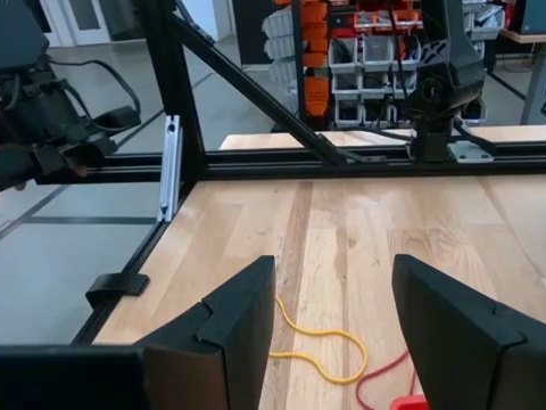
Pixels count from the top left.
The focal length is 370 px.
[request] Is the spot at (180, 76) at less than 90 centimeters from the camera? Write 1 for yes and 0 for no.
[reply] 1
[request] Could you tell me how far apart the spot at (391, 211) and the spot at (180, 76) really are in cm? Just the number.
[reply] 33.4
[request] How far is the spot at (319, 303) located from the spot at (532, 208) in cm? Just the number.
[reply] 30.4
